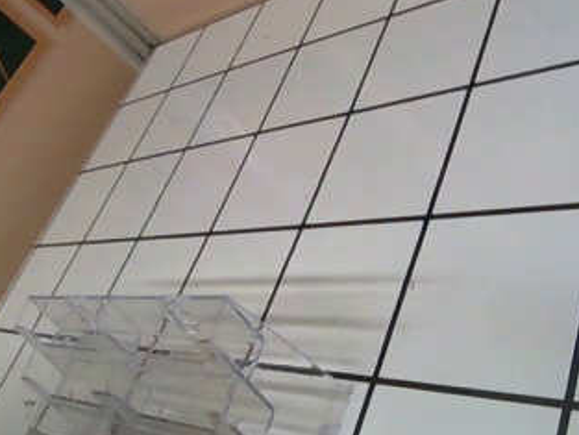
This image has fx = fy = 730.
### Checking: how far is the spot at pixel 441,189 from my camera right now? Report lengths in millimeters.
429

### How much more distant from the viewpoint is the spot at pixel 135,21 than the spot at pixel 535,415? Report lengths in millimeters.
620

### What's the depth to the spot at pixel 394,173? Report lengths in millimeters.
465

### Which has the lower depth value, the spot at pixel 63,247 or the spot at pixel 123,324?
spot at pixel 123,324

